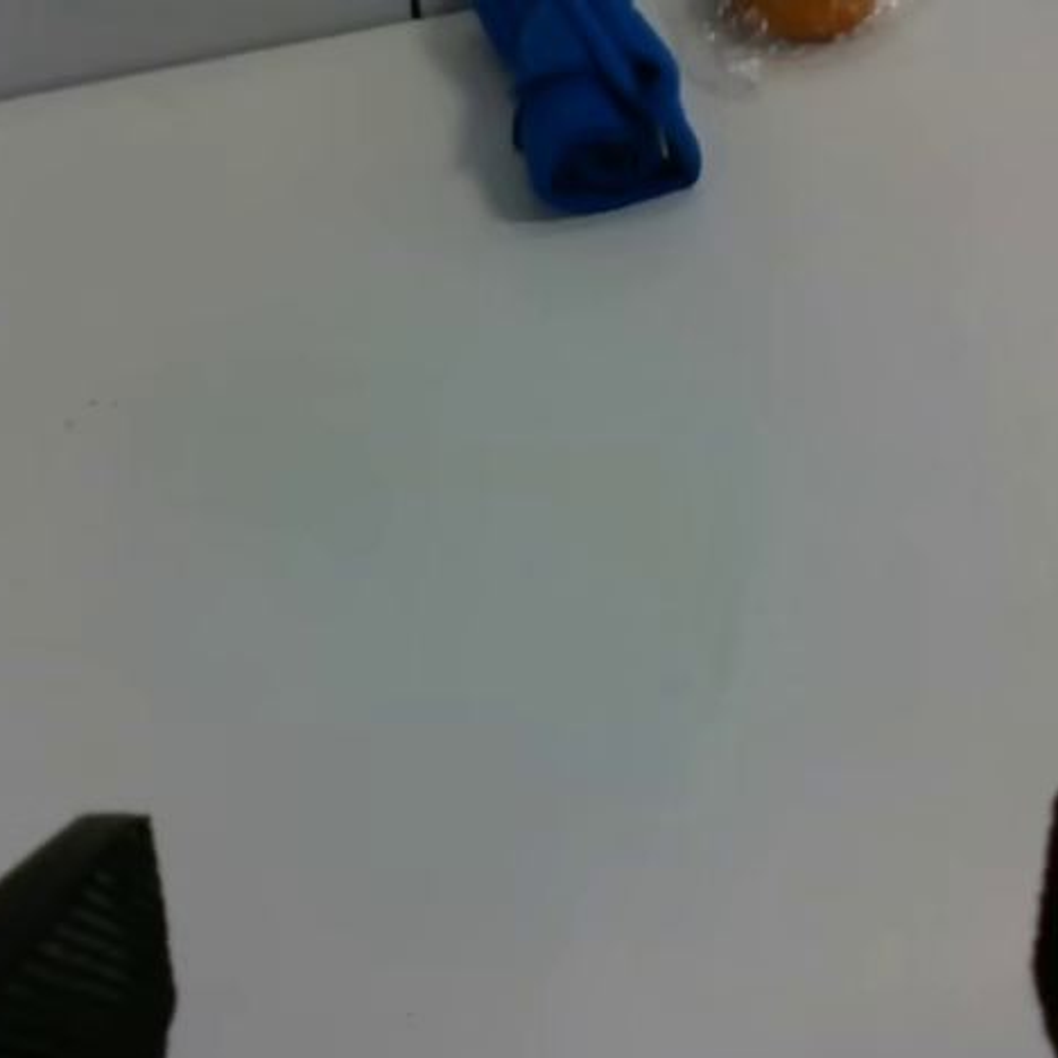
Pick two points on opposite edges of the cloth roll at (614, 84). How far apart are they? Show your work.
True span ≈ 5.1 cm
Edge pixels: (515, 114), (676, 67)
Span in the image = sqrt((676 - 515)^2 + (114 - 67)^2) = 168 px
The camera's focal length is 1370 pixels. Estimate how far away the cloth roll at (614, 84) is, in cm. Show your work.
Distance from the camera = focal length * true span / span in the image = 1370 * 5.1 / 168 = 41.6 cm
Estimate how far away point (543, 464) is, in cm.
37.4
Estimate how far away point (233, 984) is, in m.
0.297
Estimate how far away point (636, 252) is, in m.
0.424
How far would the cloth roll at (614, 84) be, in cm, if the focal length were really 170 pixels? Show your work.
Distance from the camera = focal length * true span / span in the image = 170 * 5.1 / 168 = 5.2 cm
